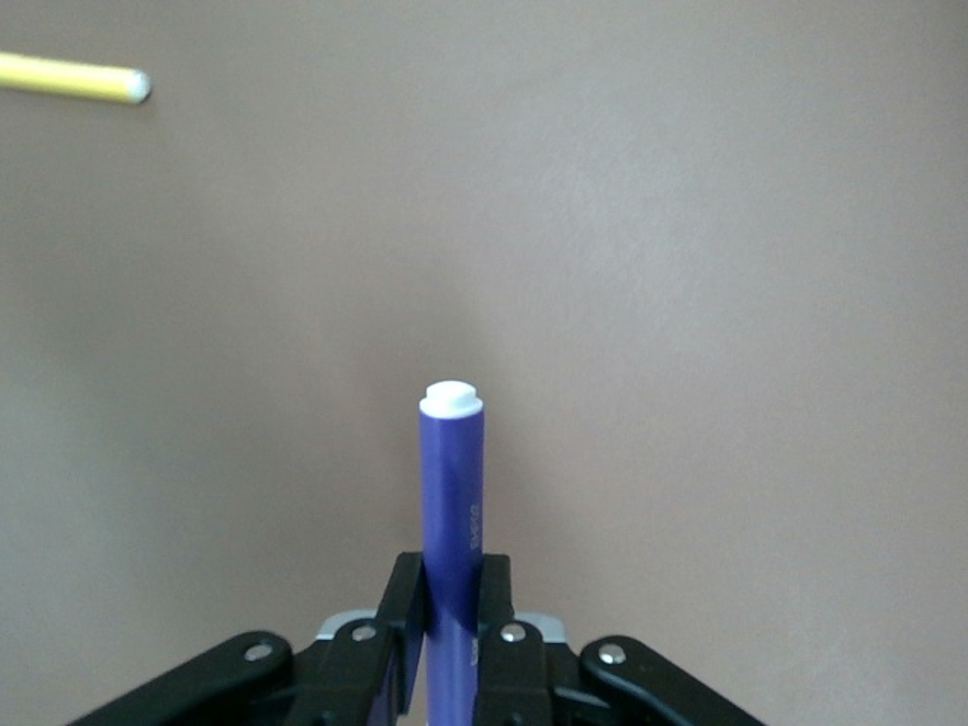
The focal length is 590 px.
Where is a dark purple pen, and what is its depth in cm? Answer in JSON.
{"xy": [451, 501], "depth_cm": 14.0}
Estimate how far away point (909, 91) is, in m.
0.33
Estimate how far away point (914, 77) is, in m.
0.33
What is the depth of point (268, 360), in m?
0.38
